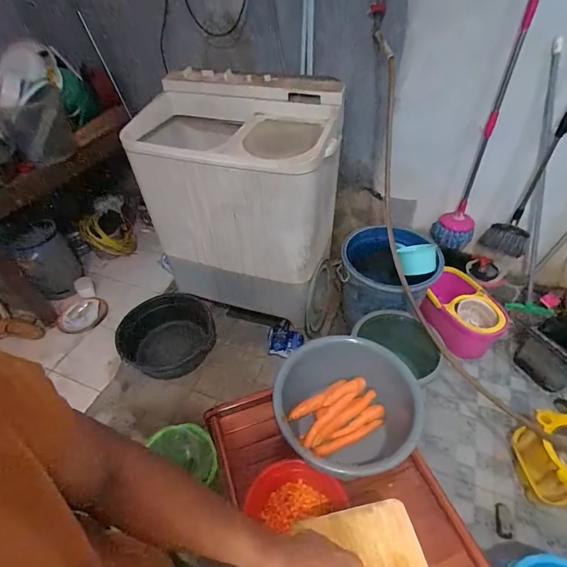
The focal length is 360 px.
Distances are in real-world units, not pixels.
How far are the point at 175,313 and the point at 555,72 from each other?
184.6 centimetres

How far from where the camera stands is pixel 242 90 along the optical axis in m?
1.276

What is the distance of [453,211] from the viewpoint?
71.36 inches

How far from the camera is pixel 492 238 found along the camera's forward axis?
1705 millimetres

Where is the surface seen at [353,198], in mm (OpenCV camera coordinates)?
(374, -453, 1926)

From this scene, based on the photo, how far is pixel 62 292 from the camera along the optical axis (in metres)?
1.863

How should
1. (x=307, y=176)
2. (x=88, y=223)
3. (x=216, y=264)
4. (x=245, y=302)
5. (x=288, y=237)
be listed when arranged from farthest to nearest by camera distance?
1. (x=88, y=223)
2. (x=245, y=302)
3. (x=216, y=264)
4. (x=288, y=237)
5. (x=307, y=176)

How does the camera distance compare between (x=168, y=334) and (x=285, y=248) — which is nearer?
(x=285, y=248)

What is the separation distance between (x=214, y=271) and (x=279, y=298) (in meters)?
0.304

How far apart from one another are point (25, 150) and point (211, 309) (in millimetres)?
1010

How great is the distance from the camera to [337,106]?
1209mm

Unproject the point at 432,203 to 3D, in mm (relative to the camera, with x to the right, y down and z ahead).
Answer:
(773, -413, 1872)

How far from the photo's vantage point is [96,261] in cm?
212.3

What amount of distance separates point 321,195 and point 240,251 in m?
0.408

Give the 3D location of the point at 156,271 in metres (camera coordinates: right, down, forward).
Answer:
(-0.752, -0.069, 2.150)

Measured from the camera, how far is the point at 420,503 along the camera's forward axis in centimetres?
74.6

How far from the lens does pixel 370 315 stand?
1.518 m

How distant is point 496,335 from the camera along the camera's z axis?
1.574 meters

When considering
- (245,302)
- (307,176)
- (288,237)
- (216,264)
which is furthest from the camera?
(245,302)

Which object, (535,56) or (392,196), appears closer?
(535,56)

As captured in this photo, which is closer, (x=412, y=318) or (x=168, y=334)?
(x=412, y=318)

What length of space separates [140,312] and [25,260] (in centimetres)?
65.4

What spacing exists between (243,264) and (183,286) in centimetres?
40.0
